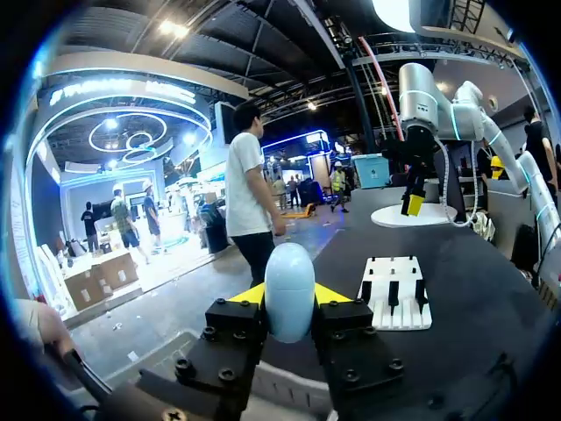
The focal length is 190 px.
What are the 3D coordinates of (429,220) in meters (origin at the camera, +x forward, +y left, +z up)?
(0.821, -0.796, -0.033)

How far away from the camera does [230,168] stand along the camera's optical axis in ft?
3.50

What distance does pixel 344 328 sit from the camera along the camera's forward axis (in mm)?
72

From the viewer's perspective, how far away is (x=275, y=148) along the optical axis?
7129 mm

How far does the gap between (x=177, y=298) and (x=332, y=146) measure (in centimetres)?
664.8

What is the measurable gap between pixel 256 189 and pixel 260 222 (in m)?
0.19

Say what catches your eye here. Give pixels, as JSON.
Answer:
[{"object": "earbud case", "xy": [289, 293]}]

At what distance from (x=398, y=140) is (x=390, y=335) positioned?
361 mm

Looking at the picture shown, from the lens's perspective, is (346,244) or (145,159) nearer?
(346,244)

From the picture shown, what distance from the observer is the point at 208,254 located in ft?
9.95

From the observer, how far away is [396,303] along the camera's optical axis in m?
0.26

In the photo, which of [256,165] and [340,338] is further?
[256,165]

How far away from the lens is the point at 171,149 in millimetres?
4382

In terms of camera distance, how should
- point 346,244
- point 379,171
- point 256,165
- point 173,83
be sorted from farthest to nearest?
point 173,83
point 379,171
point 256,165
point 346,244

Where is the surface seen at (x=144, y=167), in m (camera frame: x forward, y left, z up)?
(3.840, 4.011, 1.296)

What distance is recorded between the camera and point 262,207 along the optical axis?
3.626 ft

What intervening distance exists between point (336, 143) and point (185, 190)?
533.8cm

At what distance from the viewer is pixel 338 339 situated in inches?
2.50
